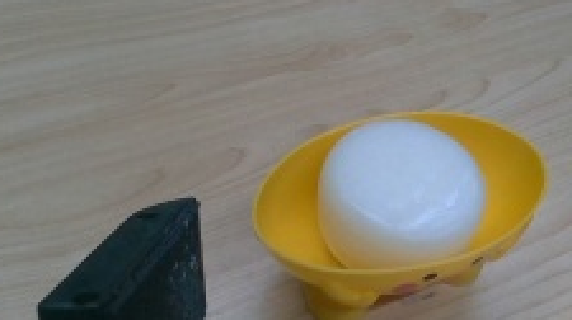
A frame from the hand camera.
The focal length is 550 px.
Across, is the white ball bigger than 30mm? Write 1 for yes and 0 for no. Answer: 1
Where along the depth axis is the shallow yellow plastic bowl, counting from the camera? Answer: 203mm
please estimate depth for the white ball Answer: 207mm
